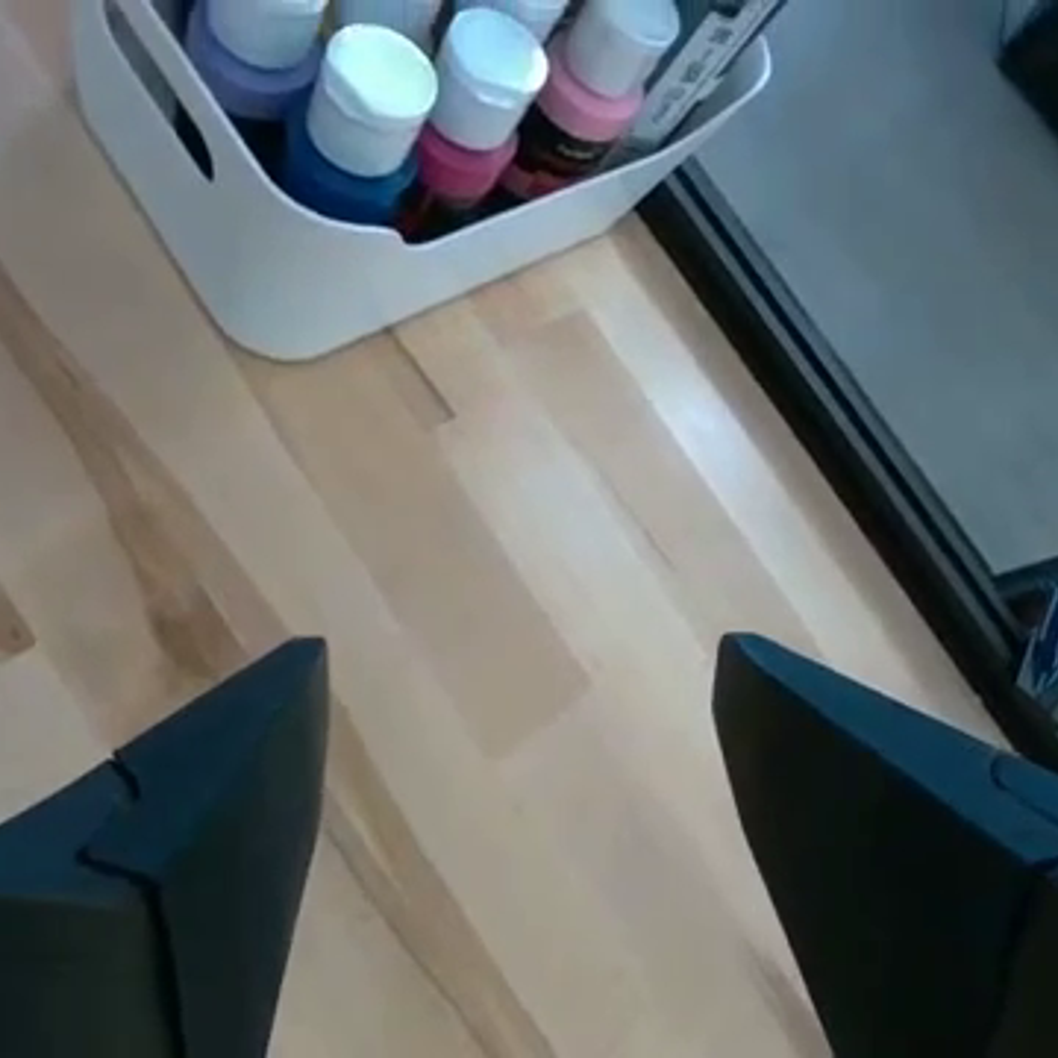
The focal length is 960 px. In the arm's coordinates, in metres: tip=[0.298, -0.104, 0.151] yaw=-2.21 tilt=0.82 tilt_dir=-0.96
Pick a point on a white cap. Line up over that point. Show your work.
White cap: at (377, 89)
Spot straight below the gripper: (291, 826)
Error right in the image: about -0.010 m (as if seen from straight overhead; perspective puts the point's pixel right of the landing spot)
Error up in the image: about 0.147 m
Image right, in the arm's axes = (cos(yaw), sin(yaw)) = (cos(-2.21), sin(-2.21)) = (-0.597, -0.803)
Image up, in the arm's axes = (-sin(yaw), cos(yaw)) = (0.803, -0.597)
Move = error right * image right + error up * image up = -0.010 * (-0.597, -0.803) + 0.147 * (0.803, -0.597) = (0.124, -0.080) m
Target = tip + move = (0.298, -0.104) + (0.124, -0.080) = (0.422, -0.184) m
Distance to move = sqrt(0.124^2 + (-0.080)^2) = 0.148 m
Lined up to begin with (within 0.02 m)? 0.148 >= 0.02, so no
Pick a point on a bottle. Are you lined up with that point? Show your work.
Bottle: at (495, 63)
Spot straight below the gripper: (291, 826)
Error right in the image: about 0.020 m
Error up in the image: about 0.168 m
Image right, in the arm's axes = (cos(yaw), sin(yaw)) = (cos(-2.21), sin(-2.21)) = (-0.597, -0.803)
Image up, in the arm's axes = (-sin(yaw), cos(yaw)) = (0.803, -0.597)
Move = error right * image right + error up * image up = 0.020 * (-0.597, -0.803) + 0.168 * (0.803, -0.597) = (0.123, -0.116) m
Target = tip + move = (0.298, -0.104) + (0.123, -0.116) = (0.421, -0.220) m
Distance to move = sqrt(0.123^2 + (-0.116)^2) = 0.169 m
Lined up (within 0.02 m)? 0.169 >= 0.02, so no
